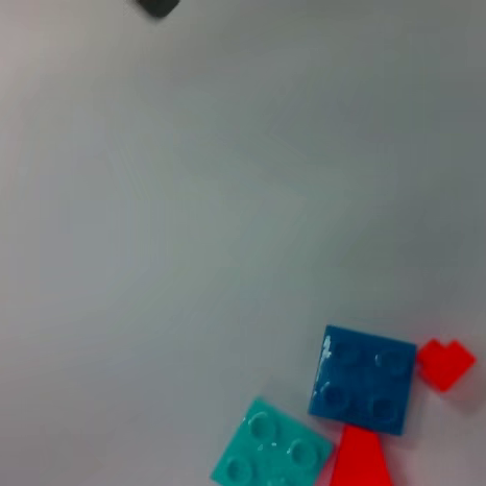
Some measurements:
Grasp planning: width of the small red block located at (445, 361)?
Answer: 1.7 cm
How far into the scene is the teal block located at (271, 455), counting from the camera?
(A) 9.8 cm (B) 20.9 cm
Answer: (B)
How far away from the viewer does the small red block located at (445, 361) sit?
(A) 21.0 cm (B) 14.6 cm
Answer: (A)
From where this photo was taken, how far away is the blue block located at (365, 381)?
(A) 20.9 cm (B) 36.8 cm (C) 64.6 cm (D) 11.9 cm
Answer: (A)
